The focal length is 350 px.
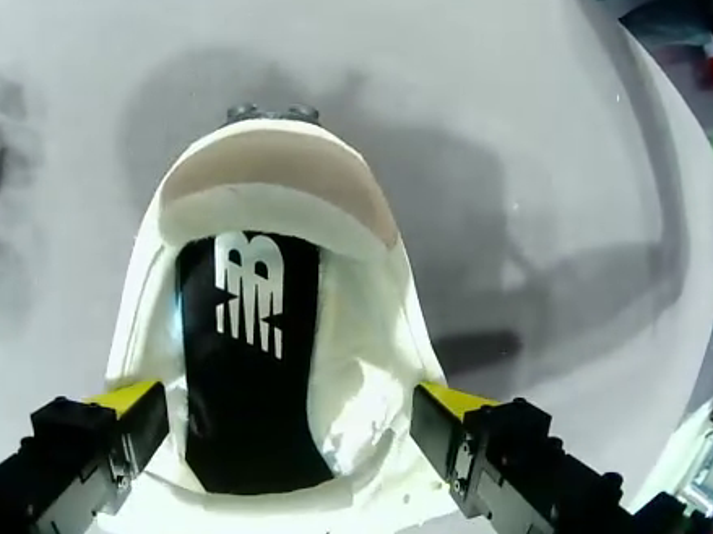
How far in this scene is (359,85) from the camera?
170 millimetres

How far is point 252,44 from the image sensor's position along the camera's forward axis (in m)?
0.152

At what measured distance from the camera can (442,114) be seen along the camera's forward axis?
0.607ft

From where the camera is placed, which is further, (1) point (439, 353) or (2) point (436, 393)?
(1) point (439, 353)

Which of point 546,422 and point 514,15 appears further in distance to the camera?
point 514,15

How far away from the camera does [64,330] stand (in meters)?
0.147

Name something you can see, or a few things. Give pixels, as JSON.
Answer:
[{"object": "black panel", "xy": [250, 362]}]

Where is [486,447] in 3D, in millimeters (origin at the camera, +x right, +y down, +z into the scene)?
(30, 39, 65)

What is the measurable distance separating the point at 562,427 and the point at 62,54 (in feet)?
1.629

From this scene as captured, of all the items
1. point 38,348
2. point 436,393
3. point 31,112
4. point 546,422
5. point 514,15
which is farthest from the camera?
point 514,15

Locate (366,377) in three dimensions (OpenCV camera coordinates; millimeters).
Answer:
(4, 36, 110)

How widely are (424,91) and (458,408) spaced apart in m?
0.169

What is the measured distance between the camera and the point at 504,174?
20.2 centimetres

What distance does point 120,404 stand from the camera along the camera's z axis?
6.9cm

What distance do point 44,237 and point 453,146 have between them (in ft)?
0.812

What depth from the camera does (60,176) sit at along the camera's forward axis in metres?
0.134

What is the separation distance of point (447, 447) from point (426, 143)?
15.7cm

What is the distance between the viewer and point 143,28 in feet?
0.434
